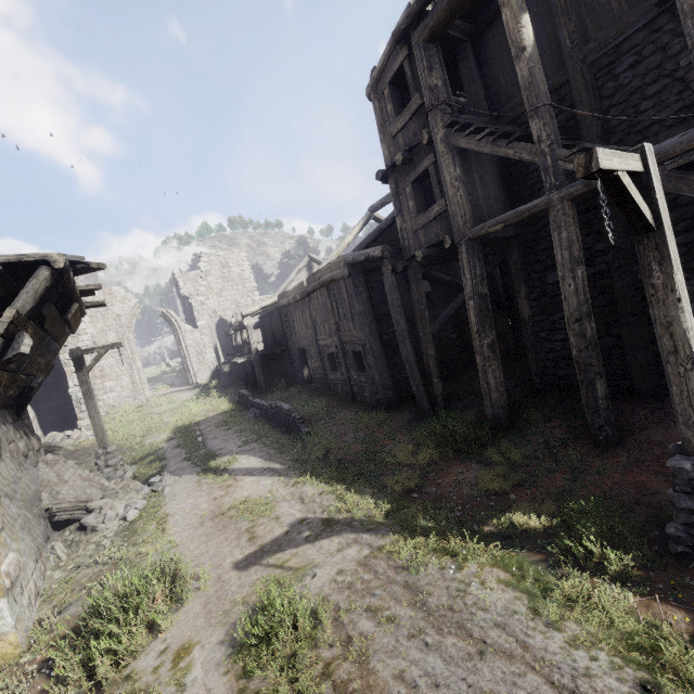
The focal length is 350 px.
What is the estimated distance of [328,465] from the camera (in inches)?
368

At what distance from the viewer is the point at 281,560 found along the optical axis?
231 inches

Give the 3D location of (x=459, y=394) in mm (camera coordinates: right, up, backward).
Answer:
(3874, -1628, -11977)

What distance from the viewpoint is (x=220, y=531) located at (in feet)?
23.6

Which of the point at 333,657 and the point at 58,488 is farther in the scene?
the point at 58,488

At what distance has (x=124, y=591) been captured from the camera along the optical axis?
5.66 m

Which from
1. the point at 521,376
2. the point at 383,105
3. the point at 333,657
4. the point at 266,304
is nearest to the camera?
the point at 333,657

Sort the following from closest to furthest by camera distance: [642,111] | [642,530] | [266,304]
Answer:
[642,530] < [642,111] < [266,304]

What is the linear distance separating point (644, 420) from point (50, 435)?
26.5 metres

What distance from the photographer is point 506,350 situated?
13273mm

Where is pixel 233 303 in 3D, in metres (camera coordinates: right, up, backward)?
(-10.32, 4.00, -31.61)

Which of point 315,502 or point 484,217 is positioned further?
point 484,217

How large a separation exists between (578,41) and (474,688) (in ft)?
37.6

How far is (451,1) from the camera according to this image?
755 cm

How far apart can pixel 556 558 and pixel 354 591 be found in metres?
2.75

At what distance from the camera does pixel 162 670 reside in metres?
4.38

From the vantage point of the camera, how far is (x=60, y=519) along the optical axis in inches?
346

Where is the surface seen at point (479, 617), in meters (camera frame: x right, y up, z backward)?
(1.51, -3.08, -3.95)

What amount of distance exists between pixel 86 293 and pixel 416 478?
382 inches

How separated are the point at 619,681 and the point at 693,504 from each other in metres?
2.20

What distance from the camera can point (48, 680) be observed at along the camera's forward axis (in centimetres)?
477

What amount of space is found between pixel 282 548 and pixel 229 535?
148 centimetres
